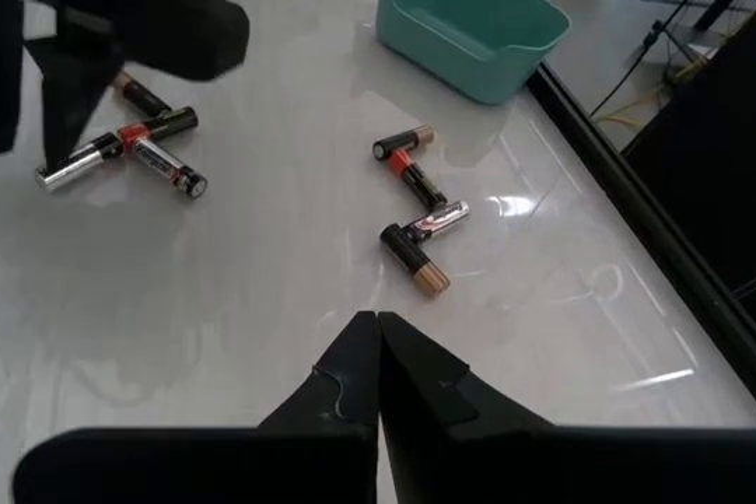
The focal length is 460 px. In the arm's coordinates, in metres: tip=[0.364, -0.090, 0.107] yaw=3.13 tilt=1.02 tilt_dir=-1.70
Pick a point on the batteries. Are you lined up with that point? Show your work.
Batteries: pixel (139, 147)
Spot straight below the gripper: (305, 451)
Gap right in the image ≈ -0.108 m
Gap up in the image ≈ 0.159 m
Image right, in the arm's axes = (cos(yaw), sin(yaw)) = (cos(3.13), sin(3.13)) = (-1.000, 0.012)
Image up, in the arm's axes = (-sin(yaw), cos(yaw)) = (-0.012, -1.000)
Move = gap right × image right + gap up × image up = -0.108 × (-1.000, 0.012) + 0.159 × (-0.012, -1.000) = (0.106, -0.160) m
Target = tip + move = (0.364, -0.090) + (0.106, -0.160) = (0.470, -0.250) m
Distance to move = √(0.106² + (-0.160)²) = 0.192 m
Lined up (within 0.02 m)? 0.192 ≥ 0.02, so no
